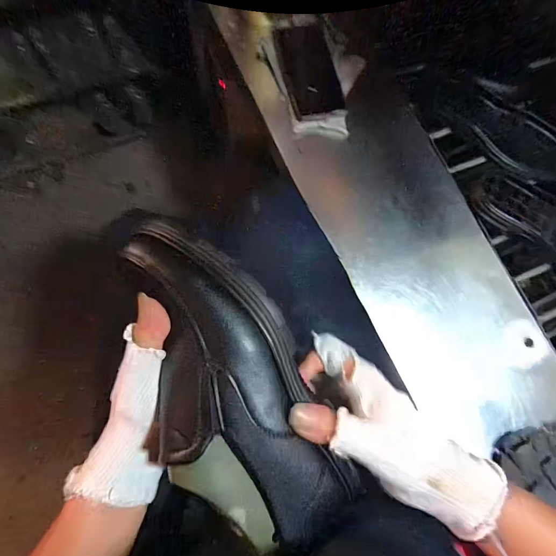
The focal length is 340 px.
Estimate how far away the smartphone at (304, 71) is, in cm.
51.9
